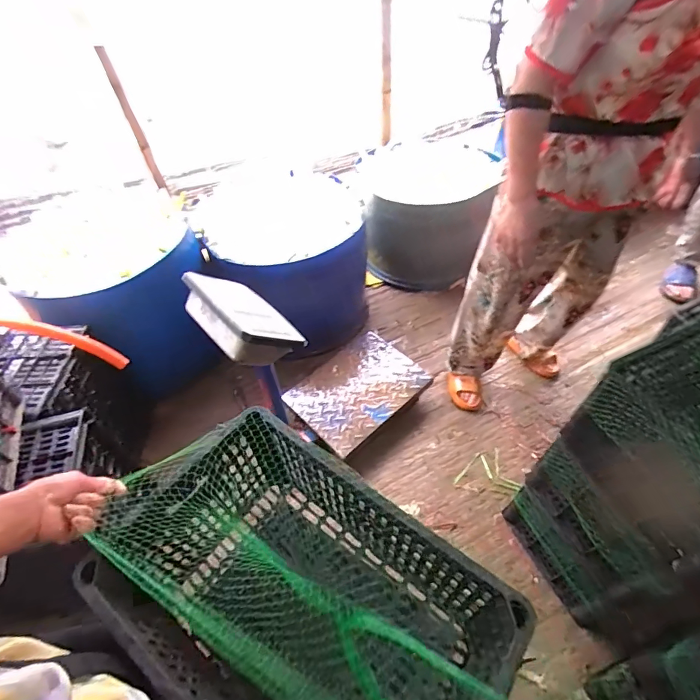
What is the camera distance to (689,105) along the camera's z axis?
2.387ft

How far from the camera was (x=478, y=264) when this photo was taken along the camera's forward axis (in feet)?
3.56

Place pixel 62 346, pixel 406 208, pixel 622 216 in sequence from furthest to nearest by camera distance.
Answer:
pixel 406 208 > pixel 62 346 > pixel 622 216

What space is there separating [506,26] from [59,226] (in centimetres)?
138.7

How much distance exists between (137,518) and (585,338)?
58.76 inches

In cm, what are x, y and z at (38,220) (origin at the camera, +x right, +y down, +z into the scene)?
(-105.7, -43.9, 143.0)

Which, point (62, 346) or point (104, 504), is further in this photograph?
point (62, 346)

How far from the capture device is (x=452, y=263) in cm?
172.7

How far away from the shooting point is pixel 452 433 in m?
1.31

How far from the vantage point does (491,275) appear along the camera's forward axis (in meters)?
1.07

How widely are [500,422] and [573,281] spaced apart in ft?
1.54

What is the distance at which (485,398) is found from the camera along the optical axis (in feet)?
4.37

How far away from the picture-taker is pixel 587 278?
106.9 centimetres

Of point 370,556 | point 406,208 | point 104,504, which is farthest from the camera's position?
point 406,208

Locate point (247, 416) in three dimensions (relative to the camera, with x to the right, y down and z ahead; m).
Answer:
(-0.147, 0.096, 0.606)

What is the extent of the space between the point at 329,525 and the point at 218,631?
29.2cm

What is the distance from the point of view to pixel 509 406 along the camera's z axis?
137.1 centimetres

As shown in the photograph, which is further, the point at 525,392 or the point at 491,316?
the point at 525,392

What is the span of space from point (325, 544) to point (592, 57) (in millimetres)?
918

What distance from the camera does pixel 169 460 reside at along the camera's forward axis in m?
0.58

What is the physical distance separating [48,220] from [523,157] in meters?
1.46

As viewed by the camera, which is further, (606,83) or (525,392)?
(525,392)

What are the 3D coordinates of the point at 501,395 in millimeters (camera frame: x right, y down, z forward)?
(502, 150, 1393)
